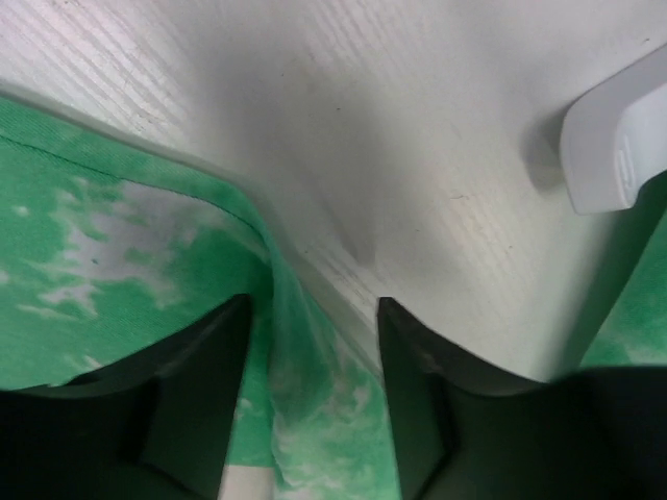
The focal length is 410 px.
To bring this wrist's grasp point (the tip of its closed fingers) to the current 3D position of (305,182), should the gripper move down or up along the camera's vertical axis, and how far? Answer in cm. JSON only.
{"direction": "up", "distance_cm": 4.1}

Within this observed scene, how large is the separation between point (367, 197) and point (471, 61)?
5.1 centimetres

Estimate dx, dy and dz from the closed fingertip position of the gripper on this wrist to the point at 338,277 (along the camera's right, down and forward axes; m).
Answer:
(0.009, -0.009, 0.006)

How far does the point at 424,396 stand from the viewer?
0.235ft

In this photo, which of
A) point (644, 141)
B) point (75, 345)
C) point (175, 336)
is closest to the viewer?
point (175, 336)

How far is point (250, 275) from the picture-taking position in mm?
144

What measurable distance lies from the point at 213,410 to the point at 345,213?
2.98 inches

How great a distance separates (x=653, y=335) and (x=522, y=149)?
0.081m

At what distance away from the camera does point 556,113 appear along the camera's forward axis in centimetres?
13.2

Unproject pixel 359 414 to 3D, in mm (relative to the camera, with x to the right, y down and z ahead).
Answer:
(11, 60, 154)

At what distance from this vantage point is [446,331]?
0.180 metres

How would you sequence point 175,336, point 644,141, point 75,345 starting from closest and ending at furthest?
1. point 175,336
2. point 644,141
3. point 75,345

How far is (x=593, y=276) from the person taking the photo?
0.174 metres

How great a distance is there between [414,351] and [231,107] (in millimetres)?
84

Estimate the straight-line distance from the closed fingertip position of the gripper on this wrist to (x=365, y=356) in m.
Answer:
0.047

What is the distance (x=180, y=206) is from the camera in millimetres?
130

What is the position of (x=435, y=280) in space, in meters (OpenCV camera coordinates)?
(0.042, 0.010, 0.163)

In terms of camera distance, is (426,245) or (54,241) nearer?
(54,241)

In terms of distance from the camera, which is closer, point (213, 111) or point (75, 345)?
point (213, 111)

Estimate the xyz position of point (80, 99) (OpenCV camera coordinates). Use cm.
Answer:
(-6.8, -4.3, 11.1)

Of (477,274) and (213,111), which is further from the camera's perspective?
(477,274)

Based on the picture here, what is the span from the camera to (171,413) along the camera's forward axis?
7.3cm

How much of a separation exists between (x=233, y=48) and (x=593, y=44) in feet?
0.350

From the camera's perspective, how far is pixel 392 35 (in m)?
0.113

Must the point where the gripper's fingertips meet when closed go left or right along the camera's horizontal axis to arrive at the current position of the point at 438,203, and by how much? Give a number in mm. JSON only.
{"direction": "right", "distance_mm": 44}

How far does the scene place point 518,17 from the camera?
11.5 cm

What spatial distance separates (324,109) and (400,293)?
0.258ft
